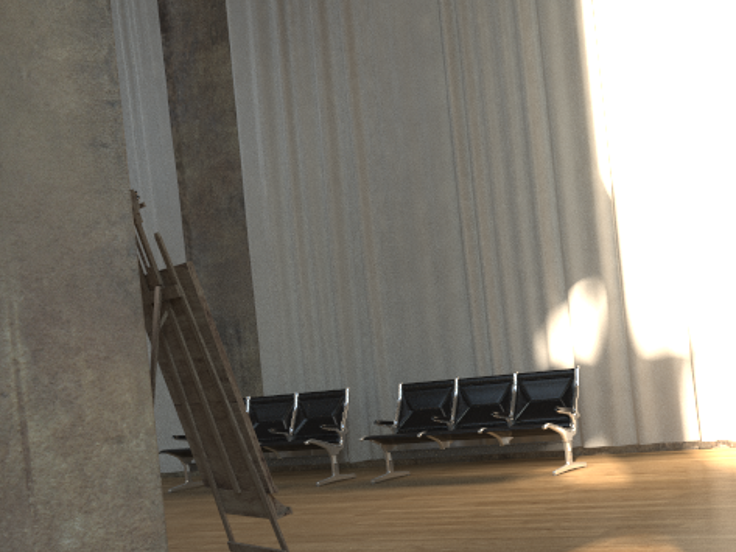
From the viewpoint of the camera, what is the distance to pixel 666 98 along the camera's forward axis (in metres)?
11.5

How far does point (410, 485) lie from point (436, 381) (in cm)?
117

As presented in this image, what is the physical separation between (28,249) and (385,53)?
888 cm

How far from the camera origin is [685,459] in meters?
10.9

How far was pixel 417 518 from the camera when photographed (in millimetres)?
8992

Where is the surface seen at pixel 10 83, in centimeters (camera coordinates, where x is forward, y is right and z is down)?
(472, -118, -64)

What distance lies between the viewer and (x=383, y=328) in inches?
525

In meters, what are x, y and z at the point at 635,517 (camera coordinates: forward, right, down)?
(7.86, 1.57, 1.42)

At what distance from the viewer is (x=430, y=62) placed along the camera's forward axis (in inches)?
509

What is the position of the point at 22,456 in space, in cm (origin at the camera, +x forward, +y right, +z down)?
(456, -112, 59)

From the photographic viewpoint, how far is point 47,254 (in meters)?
4.76

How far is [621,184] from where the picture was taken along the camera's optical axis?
463 inches

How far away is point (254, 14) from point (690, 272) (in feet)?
17.8

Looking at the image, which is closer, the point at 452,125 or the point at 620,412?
the point at 620,412

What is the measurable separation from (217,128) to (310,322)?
243cm

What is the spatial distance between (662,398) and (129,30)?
285 inches

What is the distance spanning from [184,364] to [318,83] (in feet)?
27.2

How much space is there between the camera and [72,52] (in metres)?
4.96

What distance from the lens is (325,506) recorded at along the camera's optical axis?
10418mm

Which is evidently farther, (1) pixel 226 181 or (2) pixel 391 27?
(1) pixel 226 181

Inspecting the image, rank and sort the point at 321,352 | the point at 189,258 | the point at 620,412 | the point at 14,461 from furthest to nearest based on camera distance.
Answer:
the point at 189,258, the point at 321,352, the point at 620,412, the point at 14,461

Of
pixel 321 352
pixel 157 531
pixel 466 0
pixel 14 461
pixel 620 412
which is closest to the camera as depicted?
pixel 14 461

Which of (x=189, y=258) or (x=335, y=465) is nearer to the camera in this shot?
(x=335, y=465)
